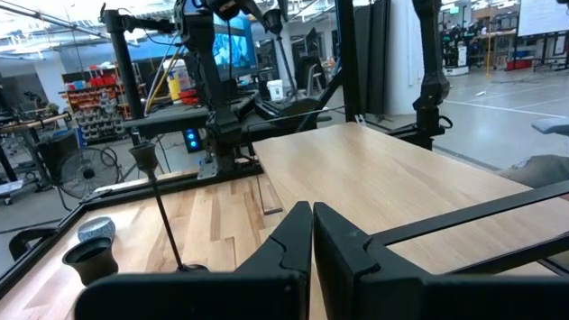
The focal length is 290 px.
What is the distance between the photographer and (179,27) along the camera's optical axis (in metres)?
0.669

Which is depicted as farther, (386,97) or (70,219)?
(386,97)

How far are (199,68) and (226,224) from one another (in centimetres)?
38.0

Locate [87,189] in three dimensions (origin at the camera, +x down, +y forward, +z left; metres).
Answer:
(0.334, 3.256, 2.211)

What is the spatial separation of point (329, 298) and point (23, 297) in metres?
0.571

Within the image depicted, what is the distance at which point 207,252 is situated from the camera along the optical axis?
47.8cm

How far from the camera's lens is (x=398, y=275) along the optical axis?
0.189ft

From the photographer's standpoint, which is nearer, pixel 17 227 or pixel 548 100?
pixel 17 227

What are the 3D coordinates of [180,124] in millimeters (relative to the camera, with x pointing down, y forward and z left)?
(-137, 1147, 406)

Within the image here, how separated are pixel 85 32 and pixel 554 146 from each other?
520.9cm

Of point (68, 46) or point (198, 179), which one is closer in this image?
point (198, 179)

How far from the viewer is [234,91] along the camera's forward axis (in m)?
1.386

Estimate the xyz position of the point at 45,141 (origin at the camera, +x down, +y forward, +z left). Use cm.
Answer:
(-20.4, 331.6, 272.2)

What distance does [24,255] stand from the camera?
531 mm

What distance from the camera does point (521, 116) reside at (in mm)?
3068

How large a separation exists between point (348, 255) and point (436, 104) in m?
0.887

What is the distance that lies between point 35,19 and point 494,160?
5.269m

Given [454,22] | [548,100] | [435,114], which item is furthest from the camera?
[454,22]

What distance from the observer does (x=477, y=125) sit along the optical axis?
3021 mm

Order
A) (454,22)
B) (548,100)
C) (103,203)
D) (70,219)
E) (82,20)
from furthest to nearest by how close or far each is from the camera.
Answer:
(454,22)
(82,20)
(548,100)
(103,203)
(70,219)

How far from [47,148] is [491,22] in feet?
19.739

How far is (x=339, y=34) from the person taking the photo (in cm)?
78.1

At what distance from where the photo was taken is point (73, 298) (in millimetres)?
422
